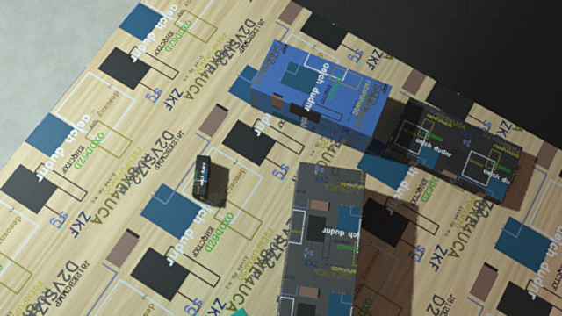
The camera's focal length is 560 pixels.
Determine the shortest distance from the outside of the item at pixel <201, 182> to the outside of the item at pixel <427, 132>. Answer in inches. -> 10 inches.
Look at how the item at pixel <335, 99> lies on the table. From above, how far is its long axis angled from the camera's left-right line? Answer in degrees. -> 23°.
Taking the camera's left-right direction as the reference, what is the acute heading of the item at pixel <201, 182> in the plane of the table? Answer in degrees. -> 86°.
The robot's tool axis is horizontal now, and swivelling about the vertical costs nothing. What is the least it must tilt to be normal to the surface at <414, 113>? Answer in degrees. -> 90°.
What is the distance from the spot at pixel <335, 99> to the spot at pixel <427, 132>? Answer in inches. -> 6 inches.
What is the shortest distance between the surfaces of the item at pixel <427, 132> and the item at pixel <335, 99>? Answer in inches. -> 1 inch.
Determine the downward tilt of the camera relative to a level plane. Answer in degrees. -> 72°.
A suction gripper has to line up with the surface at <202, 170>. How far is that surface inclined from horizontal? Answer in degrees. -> 0°.
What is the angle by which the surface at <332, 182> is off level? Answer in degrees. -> 0°.
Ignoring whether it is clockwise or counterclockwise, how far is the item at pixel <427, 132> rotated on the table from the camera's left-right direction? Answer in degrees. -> 26°.
